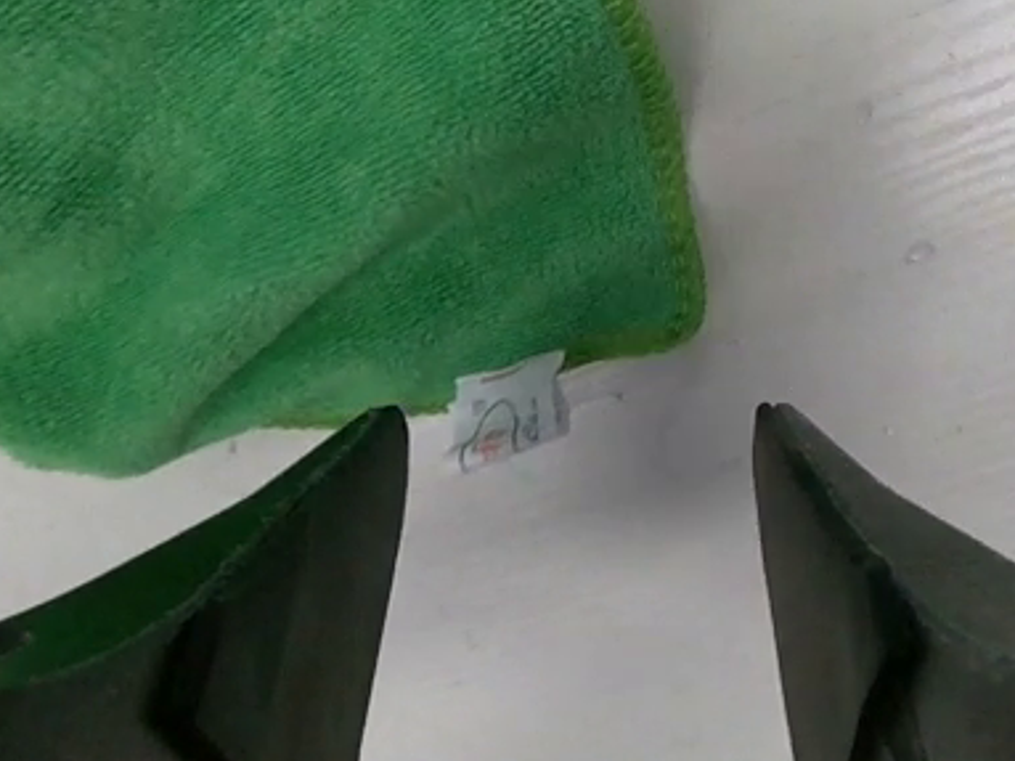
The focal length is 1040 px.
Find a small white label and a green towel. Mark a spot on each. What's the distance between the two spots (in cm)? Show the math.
Small white label: pixel (507, 409), depth ~ 17.5 cm
Green towel: pixel (226, 96), depth ~ 15.1 cm
Offset across the image ~ 6.2 cm
Depth offset = 17.5 - 15.1 = 2.4 cm
Distance = sqrt(offset across the image**2 + depth offset**2) = sqrt(6.2**2 + 2.4**2) = 6.6 cm
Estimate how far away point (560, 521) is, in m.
0.193
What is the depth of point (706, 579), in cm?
19.3
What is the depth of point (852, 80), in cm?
16.1
